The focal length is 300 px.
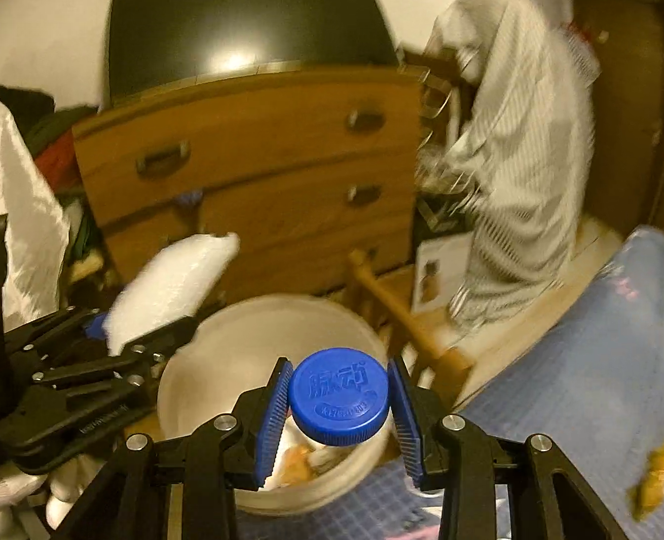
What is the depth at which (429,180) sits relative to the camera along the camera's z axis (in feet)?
2.73

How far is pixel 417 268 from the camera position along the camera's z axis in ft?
3.03

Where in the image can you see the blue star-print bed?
(611, 370)

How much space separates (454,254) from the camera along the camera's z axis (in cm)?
94.0

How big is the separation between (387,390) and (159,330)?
0.431ft

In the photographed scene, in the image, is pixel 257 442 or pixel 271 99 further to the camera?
pixel 271 99

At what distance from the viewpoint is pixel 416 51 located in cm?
88.9

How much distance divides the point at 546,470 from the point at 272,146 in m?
0.60

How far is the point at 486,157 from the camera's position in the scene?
921 millimetres

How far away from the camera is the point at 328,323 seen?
360mm

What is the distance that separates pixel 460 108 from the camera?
3.529 ft

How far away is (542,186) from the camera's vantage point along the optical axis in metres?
0.95

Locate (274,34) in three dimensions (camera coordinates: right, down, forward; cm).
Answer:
(-15.3, -61.2, 60.1)

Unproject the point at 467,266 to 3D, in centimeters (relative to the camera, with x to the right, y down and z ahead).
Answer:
(47.5, -1.6, 99.0)

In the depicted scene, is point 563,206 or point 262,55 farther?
point 563,206

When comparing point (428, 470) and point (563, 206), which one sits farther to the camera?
point (563, 206)

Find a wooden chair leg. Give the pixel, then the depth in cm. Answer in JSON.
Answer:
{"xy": [389, 305], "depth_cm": 37.7}

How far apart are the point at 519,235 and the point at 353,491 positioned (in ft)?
3.46

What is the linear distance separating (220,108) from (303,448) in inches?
22.18
